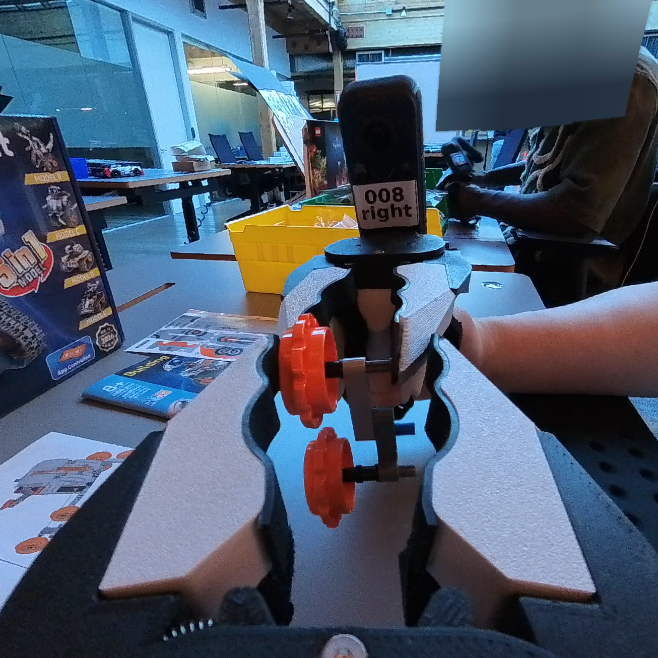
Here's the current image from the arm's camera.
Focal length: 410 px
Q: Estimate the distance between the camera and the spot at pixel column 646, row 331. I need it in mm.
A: approximately 297 mm
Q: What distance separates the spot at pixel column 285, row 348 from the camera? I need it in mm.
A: approximately 132 mm
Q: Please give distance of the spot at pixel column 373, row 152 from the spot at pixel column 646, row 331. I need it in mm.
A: approximately 245 mm
